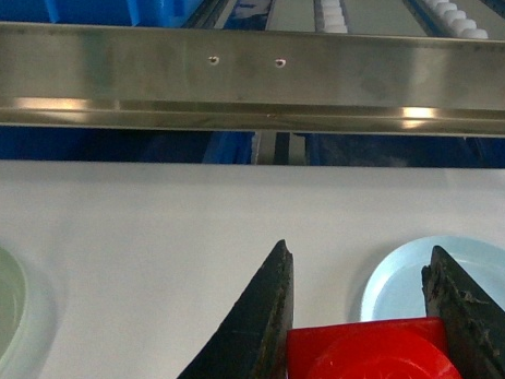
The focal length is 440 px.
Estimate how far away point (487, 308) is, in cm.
7.6
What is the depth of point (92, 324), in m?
0.354
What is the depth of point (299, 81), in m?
0.392
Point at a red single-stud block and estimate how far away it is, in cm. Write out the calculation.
Pixel: (372, 366)
Edges: (288, 364), (452, 364)
Apparent span = 452 − 288 = 164 px
Physical span ≈ 2.8 cm
Distance = focal length × physical span / apparent span = 440 × 2.8 / 164 = 7.5 cm
